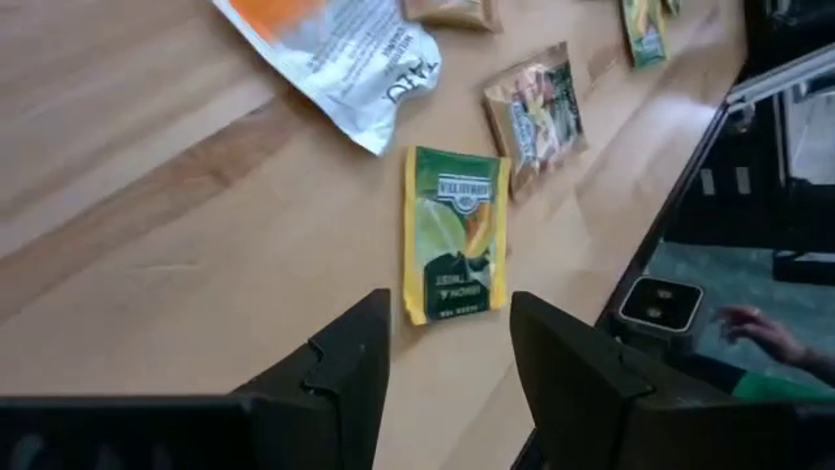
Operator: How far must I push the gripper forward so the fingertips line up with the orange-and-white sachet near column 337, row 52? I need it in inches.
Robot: Around 2.6 in.
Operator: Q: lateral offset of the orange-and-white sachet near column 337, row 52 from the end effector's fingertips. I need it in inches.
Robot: 1.6 in left.
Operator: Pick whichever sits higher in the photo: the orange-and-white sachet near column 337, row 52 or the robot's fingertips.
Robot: The orange-and-white sachet near column 337, row 52.
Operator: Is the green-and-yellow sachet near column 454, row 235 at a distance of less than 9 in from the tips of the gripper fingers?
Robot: Yes.
